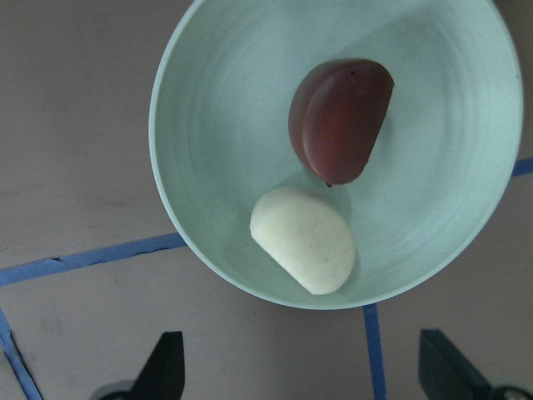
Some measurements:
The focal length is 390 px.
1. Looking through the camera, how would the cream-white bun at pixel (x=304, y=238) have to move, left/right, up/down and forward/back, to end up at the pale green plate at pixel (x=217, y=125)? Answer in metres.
Left: 0.047 m; up: 0.061 m; forward: 0.013 m
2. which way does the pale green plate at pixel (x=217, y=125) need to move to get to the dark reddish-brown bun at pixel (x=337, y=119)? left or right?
Right
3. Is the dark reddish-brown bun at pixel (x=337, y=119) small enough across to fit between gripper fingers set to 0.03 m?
No
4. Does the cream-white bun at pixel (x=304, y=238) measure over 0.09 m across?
No
